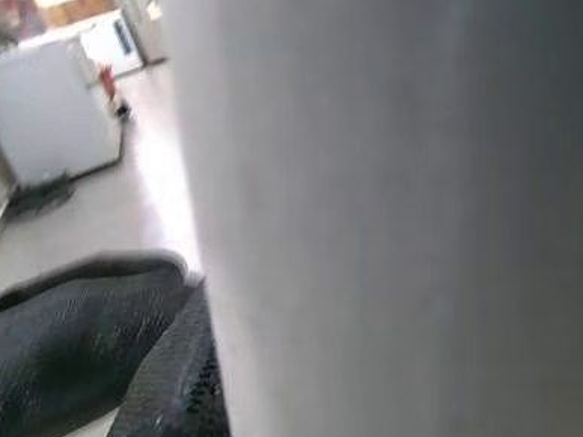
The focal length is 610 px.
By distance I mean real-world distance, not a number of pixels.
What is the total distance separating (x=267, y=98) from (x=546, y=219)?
33mm

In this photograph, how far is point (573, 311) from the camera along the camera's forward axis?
0.07m

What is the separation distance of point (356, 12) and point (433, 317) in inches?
1.36

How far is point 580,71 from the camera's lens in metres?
0.06

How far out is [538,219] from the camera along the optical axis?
0.06m

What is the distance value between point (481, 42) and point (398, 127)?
0.01 metres

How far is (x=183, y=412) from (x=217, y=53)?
0.144ft

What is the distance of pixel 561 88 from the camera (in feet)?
0.19

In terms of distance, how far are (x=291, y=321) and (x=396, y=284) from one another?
0.046 feet

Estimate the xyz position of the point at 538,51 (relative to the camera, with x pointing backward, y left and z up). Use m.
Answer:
(-0.057, -0.024, 0.016)

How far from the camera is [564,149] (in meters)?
0.06

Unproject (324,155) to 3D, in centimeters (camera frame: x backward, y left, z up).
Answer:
(-6.9, -0.4, 0.7)

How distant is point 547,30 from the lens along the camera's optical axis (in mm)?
56

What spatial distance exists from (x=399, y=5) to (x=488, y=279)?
0.102ft

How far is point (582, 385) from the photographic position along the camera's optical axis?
0.07m

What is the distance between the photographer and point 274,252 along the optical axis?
0.07 m

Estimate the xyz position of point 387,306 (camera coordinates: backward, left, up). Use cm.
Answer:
(-7.1, -1.1, -1.0)

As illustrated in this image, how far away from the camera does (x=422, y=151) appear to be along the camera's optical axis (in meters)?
0.06
